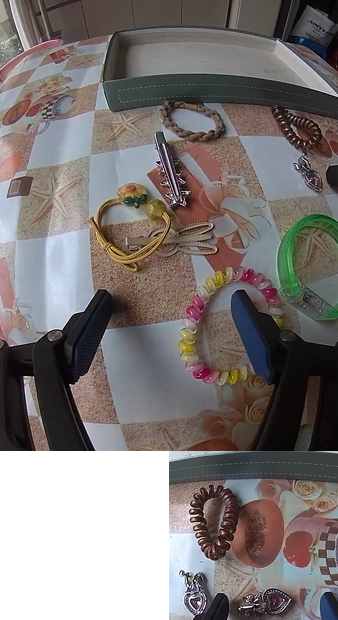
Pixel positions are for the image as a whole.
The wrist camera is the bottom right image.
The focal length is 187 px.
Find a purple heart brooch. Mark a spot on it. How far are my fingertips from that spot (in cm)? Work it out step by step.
Where the fingertips would meet: at (275, 601), depth ≈ 12.9 cm
Purple heart brooch: at (269, 602), depth ≈ 12.1 cm
Forward = object depth - fingertip depth = 12.1 - 12.9 = -0.8 cm
Right of the fingertips ≈ -0.4 cm
Down from the fingertips ≈ -0.1 cm
Distance = sqrt(forward^2 + right^2 + down^2) = sqrt((-0.8)^2 + (-0.4)^2 + (-0.1)^2) = 0.9 cm
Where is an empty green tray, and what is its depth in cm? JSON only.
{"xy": [230, 470], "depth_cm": 13.7}
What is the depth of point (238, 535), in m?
0.14
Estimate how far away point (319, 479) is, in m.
0.14
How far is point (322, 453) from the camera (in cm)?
11.1
